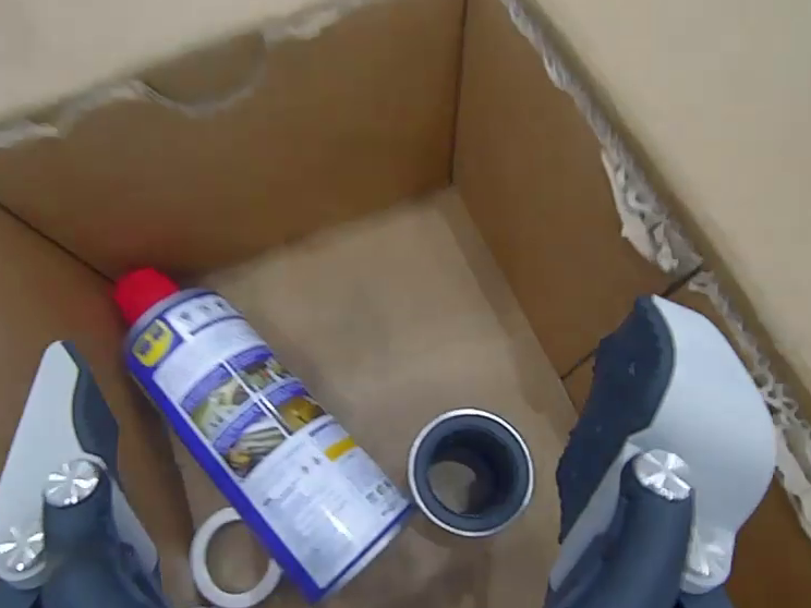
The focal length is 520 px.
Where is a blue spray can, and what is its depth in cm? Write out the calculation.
Location: (258, 437)
Edges: (198, 461), (297, 378)
Size in the image = √((297 − 198)² + (461 − 378)²) = 129 px
Physical size ≈ 5.8 cm
Depth = focal length × physical size ÷ size in the image = 520 × 5.8 ÷ 129 = 23.4 cm
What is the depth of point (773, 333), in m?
0.129
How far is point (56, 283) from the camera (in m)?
0.243
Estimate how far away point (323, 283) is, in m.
0.324
